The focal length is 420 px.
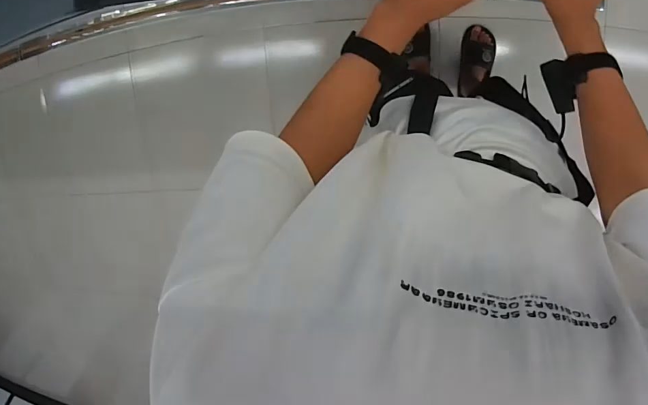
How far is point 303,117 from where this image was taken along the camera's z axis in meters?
0.416

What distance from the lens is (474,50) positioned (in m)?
1.246

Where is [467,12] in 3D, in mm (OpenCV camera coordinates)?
(447, -635, 1229)

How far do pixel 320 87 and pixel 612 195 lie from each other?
1.030 ft

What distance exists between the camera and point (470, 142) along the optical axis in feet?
1.449

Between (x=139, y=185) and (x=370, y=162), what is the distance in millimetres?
1616

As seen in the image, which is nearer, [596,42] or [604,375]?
[604,375]

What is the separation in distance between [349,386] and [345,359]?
1.6 centimetres

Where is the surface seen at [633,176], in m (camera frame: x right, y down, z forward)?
(0.292, -0.025, 0.319)

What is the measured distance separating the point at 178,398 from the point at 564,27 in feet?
1.681

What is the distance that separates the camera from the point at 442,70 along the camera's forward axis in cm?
129.6

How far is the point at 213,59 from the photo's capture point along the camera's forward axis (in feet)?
4.740

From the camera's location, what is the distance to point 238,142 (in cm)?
36.8

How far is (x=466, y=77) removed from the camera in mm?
1313

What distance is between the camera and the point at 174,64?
58.35 inches

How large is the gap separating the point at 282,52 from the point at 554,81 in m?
1.120

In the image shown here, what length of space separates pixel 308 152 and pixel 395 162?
0.294 feet

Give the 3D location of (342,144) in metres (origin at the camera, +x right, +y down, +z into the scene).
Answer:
(0.018, -0.057, 0.414)

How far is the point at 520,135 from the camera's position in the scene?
454 millimetres
